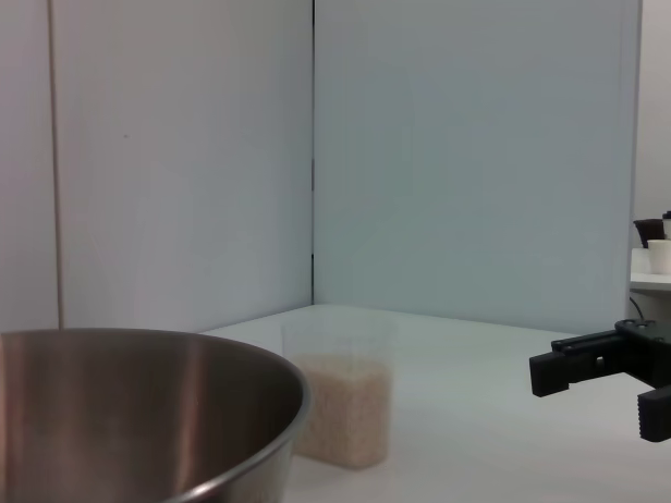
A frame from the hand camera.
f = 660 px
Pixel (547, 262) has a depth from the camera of 73cm.
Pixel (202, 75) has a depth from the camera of 70cm.
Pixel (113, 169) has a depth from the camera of 61cm.
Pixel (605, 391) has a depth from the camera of 51cm.
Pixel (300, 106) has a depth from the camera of 84cm.
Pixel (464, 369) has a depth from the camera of 58cm.
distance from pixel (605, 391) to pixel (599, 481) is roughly 17cm
